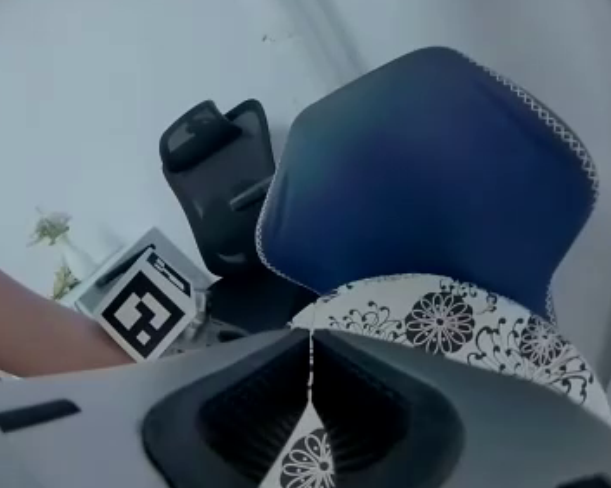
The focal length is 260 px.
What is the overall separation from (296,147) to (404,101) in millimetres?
183

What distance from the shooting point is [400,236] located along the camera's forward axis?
0.334 metres

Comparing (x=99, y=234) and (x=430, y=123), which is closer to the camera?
(x=430, y=123)

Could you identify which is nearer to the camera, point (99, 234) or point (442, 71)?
point (442, 71)

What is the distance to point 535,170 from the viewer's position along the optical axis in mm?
207

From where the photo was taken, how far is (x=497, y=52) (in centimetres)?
27.3

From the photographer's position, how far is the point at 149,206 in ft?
3.709

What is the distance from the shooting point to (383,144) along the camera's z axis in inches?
12.30

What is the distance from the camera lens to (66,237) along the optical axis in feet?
2.783

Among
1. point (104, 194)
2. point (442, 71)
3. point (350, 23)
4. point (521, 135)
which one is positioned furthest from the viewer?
point (104, 194)

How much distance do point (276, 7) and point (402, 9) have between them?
30.0 centimetres

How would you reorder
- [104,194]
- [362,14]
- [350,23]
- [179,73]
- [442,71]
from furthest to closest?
[104,194] > [179,73] > [350,23] > [362,14] > [442,71]

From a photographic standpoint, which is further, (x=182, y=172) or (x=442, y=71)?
(x=182, y=172)

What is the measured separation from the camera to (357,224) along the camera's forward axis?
36.4 cm

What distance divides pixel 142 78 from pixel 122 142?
12.22 inches

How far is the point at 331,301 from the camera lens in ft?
1.071

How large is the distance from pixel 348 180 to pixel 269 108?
87.8 cm

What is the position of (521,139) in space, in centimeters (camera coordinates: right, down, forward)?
(22.5, -10.2, 21.0)

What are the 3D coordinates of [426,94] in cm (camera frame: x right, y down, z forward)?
(14.9, -17.9, 26.8)

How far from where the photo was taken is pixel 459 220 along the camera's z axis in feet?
0.915

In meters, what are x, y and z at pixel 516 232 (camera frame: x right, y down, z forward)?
(0.228, -0.006, 0.238)

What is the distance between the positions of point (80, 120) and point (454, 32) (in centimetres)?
149.8

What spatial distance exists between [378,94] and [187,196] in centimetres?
91.0
